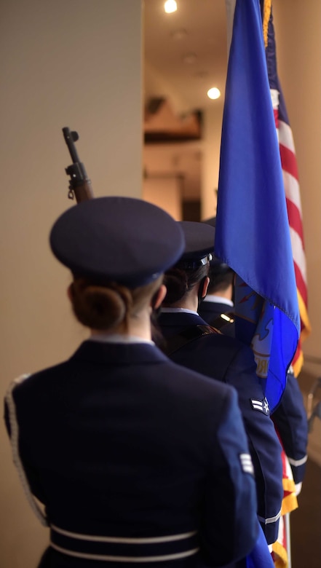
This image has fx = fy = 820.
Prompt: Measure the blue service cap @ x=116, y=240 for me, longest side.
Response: Somewhere around 0.23 m.

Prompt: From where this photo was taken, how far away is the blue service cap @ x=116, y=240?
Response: It's 1.39 m away.

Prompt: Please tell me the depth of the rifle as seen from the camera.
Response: 2.11 m.

